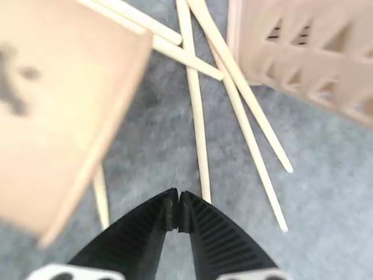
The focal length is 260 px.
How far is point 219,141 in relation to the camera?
0.191 metres

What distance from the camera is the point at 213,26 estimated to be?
0.143m

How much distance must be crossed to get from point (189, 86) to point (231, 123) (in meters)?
0.048

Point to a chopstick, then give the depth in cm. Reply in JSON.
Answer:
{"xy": [198, 128], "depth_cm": 17.2}

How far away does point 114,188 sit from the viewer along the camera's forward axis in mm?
169

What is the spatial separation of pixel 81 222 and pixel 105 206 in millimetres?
18

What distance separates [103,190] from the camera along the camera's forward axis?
0.165 meters

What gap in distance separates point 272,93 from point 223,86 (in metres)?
0.043

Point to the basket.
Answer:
[309, 53]

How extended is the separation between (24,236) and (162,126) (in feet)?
0.342

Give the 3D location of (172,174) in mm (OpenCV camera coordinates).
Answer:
(-8, 26, 187)

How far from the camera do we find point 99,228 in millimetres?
181

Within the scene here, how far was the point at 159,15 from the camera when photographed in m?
0.131

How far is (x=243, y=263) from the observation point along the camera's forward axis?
0.082 m

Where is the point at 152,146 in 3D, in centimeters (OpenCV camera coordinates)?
(-2.0, 0.6, 16.8)

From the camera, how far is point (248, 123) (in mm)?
188
